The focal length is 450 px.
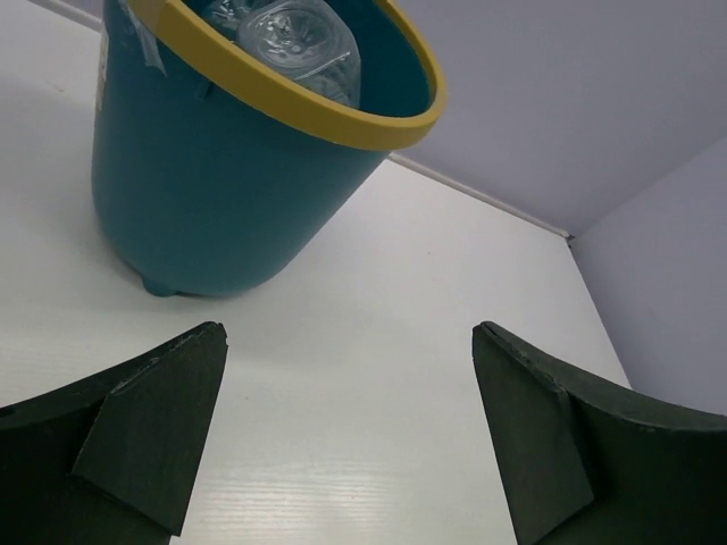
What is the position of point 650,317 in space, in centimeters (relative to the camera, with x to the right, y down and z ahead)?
(57.6, 7.8, 89.4)

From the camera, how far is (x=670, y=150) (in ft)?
2.900

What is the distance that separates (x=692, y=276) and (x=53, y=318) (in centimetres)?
101.0

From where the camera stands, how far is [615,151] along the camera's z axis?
2.874ft

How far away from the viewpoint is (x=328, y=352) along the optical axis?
0.493m

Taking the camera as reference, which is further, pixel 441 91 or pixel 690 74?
pixel 690 74

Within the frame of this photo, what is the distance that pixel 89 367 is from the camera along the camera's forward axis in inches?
14.00

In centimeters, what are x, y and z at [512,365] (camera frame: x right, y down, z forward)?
(3.6, 2.1, 11.0)

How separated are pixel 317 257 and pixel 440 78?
0.273 meters

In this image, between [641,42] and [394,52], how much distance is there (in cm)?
53.5

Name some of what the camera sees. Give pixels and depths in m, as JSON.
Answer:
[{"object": "bin", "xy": [217, 183], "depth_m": 0.291}]

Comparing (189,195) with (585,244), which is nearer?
(189,195)

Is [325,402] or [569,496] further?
[325,402]

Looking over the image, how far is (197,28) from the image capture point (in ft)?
0.697

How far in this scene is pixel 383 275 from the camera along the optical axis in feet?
2.005

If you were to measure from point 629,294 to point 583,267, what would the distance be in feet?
0.454

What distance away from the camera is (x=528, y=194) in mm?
964

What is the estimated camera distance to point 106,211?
36.8cm
